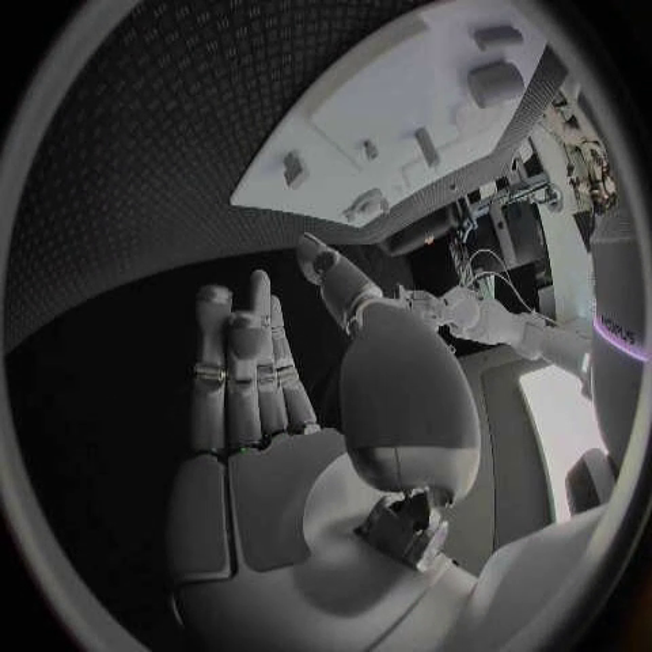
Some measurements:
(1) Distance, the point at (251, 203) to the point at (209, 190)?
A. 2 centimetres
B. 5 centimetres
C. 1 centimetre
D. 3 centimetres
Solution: B.
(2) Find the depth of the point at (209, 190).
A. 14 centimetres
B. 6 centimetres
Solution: A.
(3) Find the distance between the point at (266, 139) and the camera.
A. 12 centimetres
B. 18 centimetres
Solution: A.
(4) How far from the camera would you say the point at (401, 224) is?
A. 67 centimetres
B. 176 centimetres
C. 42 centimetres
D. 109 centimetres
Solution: A.
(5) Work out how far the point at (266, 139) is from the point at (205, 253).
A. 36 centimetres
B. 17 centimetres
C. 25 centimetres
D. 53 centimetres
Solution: B.
